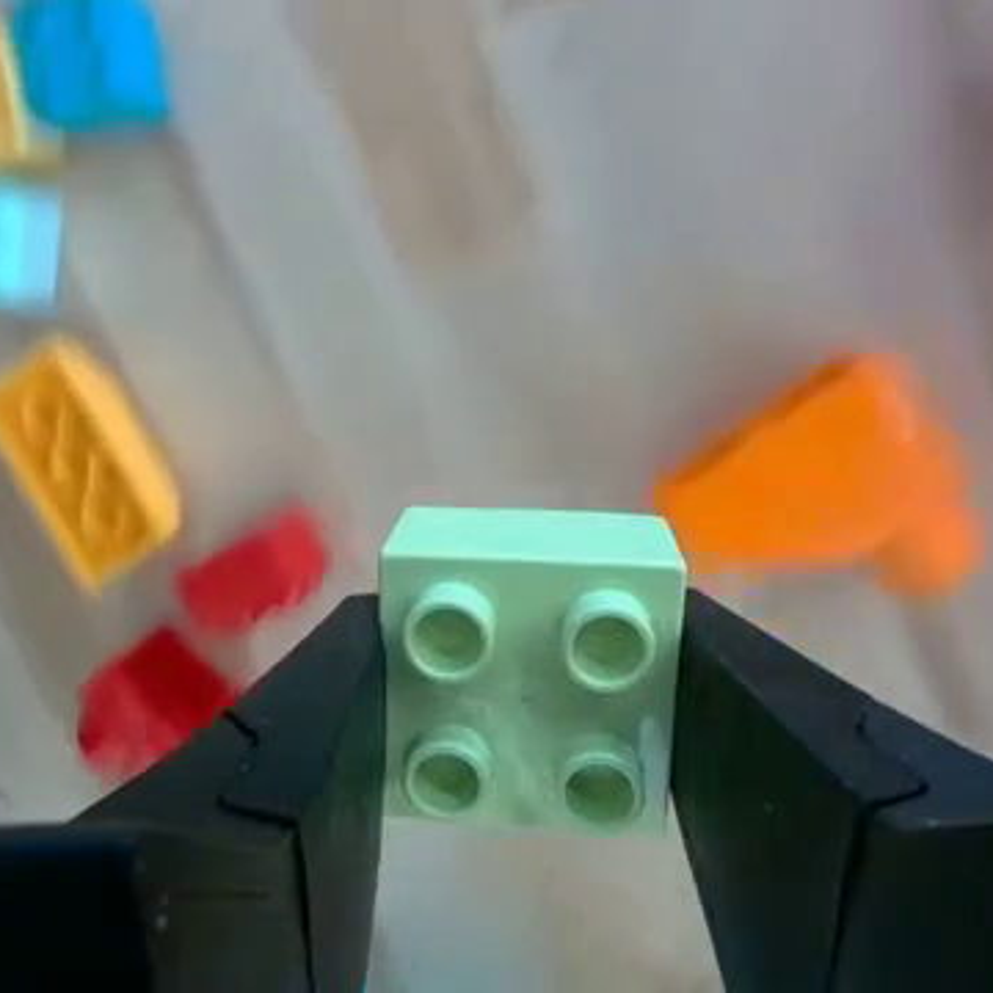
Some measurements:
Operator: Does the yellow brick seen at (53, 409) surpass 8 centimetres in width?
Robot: No
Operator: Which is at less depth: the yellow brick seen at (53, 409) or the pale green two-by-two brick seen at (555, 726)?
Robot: The pale green two-by-two brick
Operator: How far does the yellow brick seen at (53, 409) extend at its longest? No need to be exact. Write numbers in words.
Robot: Six centimetres
